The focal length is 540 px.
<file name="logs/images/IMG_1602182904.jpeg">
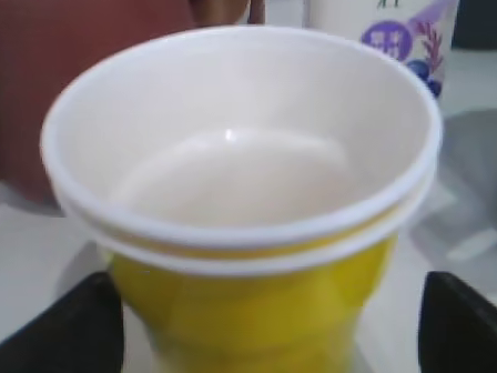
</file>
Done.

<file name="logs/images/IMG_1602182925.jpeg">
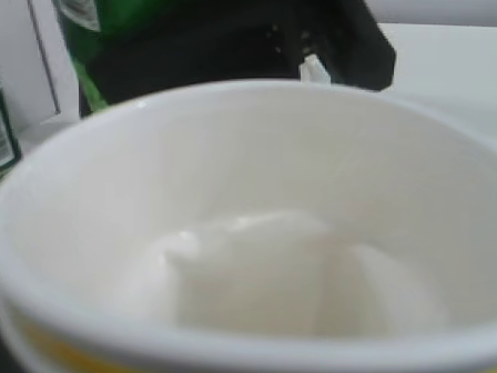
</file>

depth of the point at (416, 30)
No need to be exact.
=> 63 centimetres.
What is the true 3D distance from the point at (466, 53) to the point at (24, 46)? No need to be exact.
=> 41 centimetres.
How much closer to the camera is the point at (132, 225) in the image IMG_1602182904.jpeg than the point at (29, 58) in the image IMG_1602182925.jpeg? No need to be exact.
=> 39 centimetres.
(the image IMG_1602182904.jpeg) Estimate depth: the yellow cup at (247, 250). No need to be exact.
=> 8 centimetres.
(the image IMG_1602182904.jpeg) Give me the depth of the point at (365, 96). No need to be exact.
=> 12 centimetres.
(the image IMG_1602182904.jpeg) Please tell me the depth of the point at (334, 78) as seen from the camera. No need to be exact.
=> 12 centimetres.
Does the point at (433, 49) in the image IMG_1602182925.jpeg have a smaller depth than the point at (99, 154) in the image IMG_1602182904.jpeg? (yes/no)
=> No.
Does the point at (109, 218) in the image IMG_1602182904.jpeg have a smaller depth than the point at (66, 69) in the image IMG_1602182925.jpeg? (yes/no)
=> Yes.
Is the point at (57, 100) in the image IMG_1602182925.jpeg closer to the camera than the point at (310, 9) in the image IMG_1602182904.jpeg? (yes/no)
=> No.
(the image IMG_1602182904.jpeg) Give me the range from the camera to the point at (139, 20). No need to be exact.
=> 17 centimetres.
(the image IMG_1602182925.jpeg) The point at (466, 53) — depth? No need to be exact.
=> 54 centimetres.
